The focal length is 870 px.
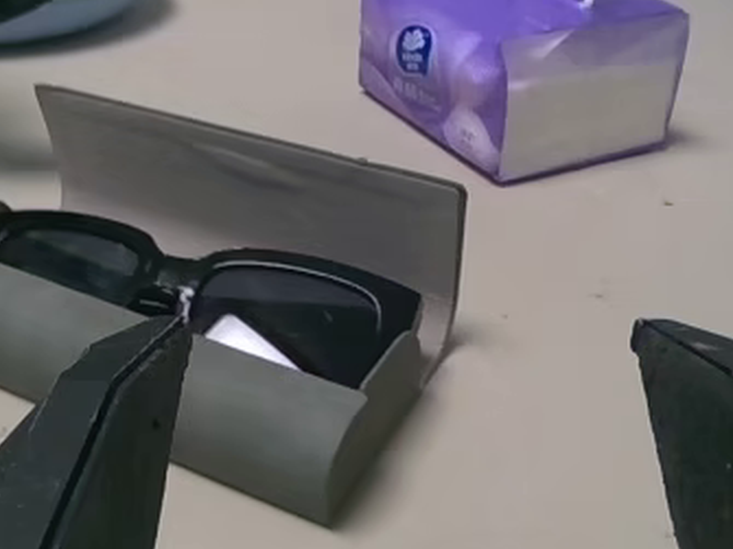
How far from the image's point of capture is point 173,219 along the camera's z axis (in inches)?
11.95

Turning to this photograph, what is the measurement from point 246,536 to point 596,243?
0.183 metres

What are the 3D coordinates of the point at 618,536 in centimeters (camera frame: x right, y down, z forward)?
(5.9, 6.1, 20.5)

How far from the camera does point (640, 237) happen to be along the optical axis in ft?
1.083

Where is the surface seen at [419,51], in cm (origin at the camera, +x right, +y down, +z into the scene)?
(2.2, -9.7, 37.6)

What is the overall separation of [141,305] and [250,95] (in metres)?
0.223

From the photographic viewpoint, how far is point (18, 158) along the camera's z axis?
1.158 ft

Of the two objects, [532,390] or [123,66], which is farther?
[123,66]

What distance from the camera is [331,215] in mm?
278

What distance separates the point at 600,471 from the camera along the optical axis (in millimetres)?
223

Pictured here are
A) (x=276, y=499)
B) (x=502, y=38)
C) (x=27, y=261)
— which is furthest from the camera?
(x=502, y=38)

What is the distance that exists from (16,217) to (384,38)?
19.9 centimetres

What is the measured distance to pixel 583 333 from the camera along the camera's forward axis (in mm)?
274

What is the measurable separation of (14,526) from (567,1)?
1.074ft

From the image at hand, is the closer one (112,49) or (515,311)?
(515,311)

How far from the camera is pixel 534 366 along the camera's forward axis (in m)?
0.259

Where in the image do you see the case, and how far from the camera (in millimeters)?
(268, 423), 200 millimeters

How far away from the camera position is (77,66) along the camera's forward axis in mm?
450
